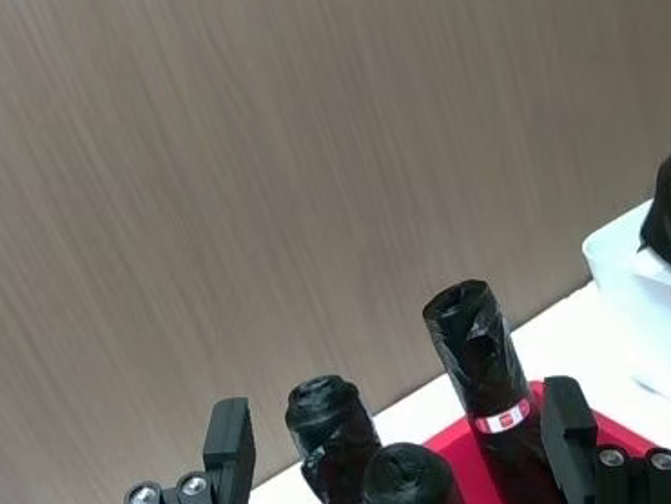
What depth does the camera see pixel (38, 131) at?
0.475 meters.
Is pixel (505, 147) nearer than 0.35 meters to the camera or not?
No.
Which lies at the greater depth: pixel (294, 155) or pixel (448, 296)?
Pixel (294, 155).
